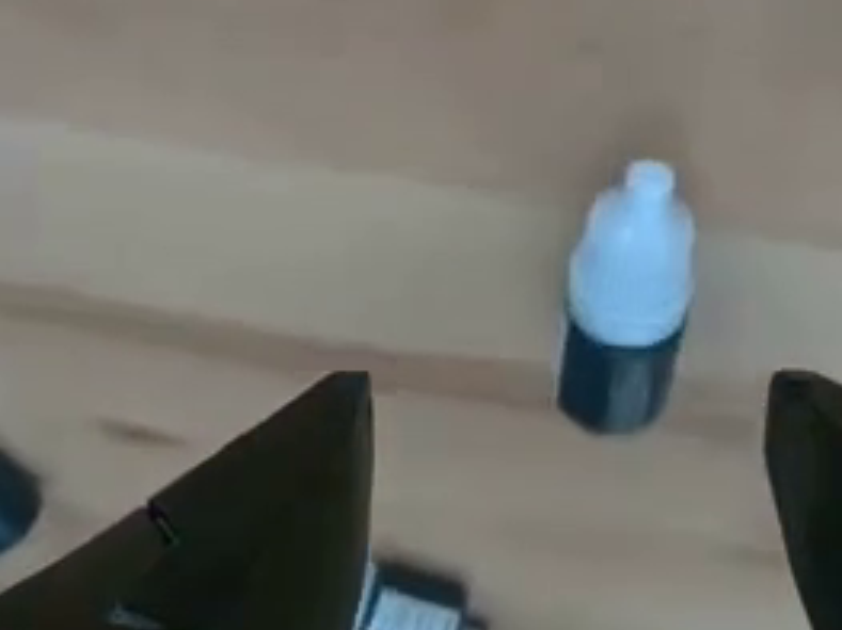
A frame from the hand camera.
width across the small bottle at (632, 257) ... 0.7 in
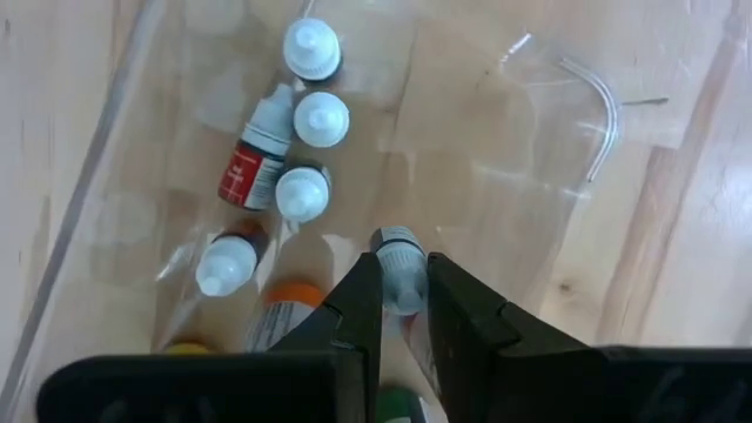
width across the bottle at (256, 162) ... 0.6 in
